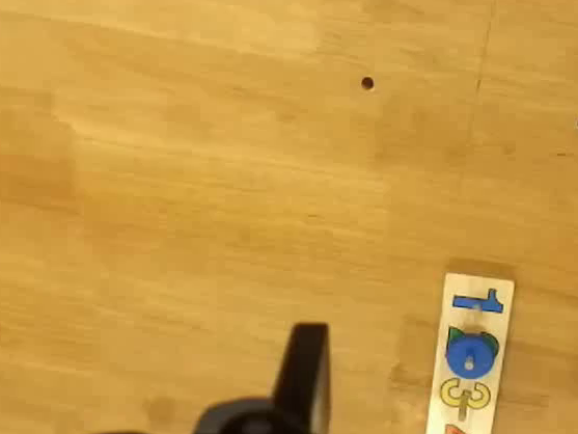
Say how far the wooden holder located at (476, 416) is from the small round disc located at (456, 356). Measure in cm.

5.8 cm

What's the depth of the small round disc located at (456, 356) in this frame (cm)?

60.0 cm

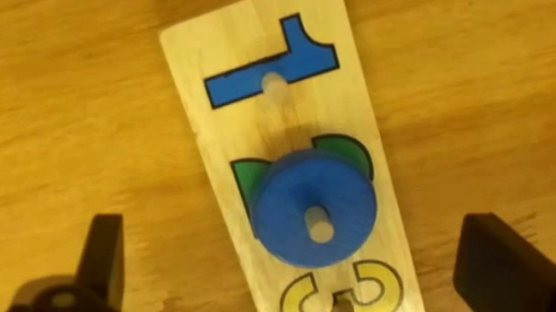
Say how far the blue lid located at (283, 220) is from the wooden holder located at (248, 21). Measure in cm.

6.0 cm

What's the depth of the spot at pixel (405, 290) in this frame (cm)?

22.0 cm

